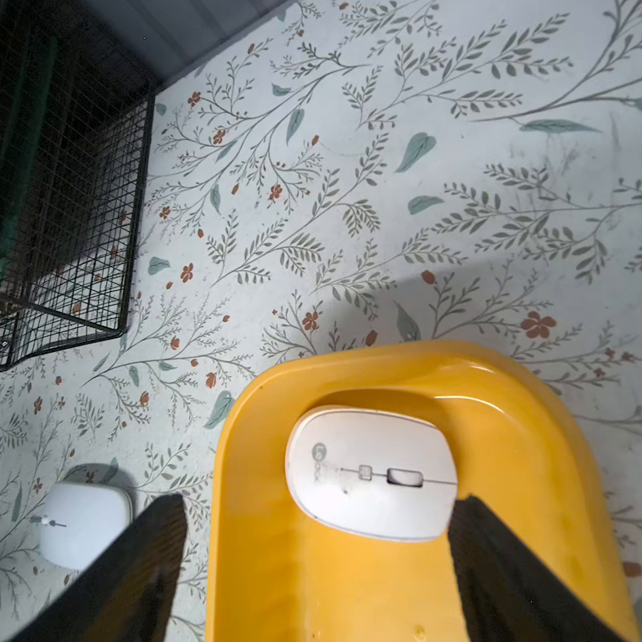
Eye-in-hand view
How far ahead of the fingertips is the storage box at <524, 432>, measured along the gripper's pointing direction (inches)? Number only.
3.0

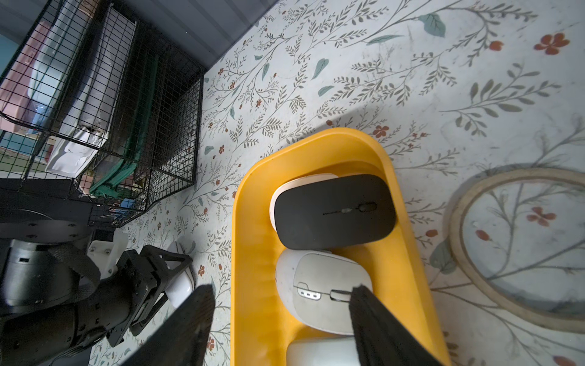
How far ahead of the fingertips is the beige mouse at <323, 291>, measured along the gripper's pointing direction (inches)? Number only.
2.2

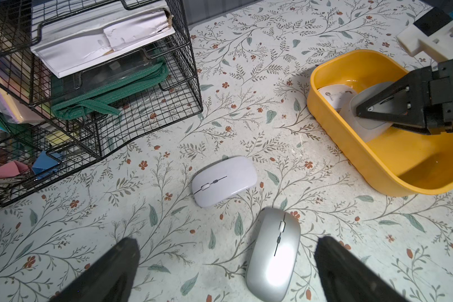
How far ahead of the fingertips is the flat white mouse at <223, 180>, measured along the gripper's pointing direction (inches)? Number only.
7.1

